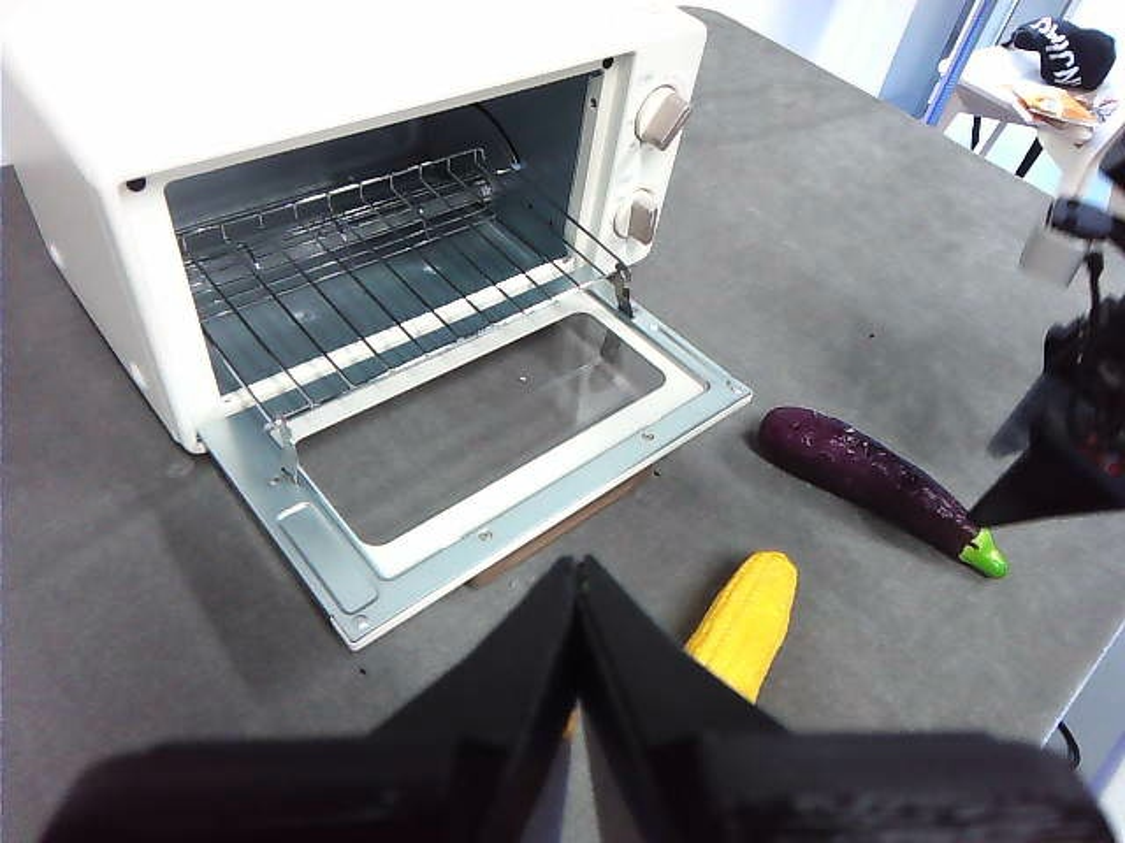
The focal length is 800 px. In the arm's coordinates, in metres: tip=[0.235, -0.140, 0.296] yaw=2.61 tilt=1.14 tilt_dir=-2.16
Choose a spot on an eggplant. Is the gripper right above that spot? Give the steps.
Eggplant: pixel (805, 443)
Where the gripper would land: below the image
Offset right in the image ~ 0.178 m
Offset up in the image ~ 0.286 m
Image right, in the arm's axes = (cos(yaw), sin(yaw)) = (cos(2.61), sin(2.61)) = (-0.862, 0.507)
Image up, in the arm's axes = (-sin(yaw), cos(yaw)) = (-0.507, -0.862)
Move = offset right * image right + offset up * image up = 0.178 * (-0.862, 0.507) + 0.286 * (-0.507, -0.862) = (-0.298, -0.156) m
Goal = tip + move = (0.235, -0.140) + (-0.298, -0.156) = (-0.063, -0.296) m
Distance to move = sqrt((-0.298)**2 + (-0.156)**2) = 0.336 m
Lined up (within 0.02 m)? 0.336 >= 0.02, so no
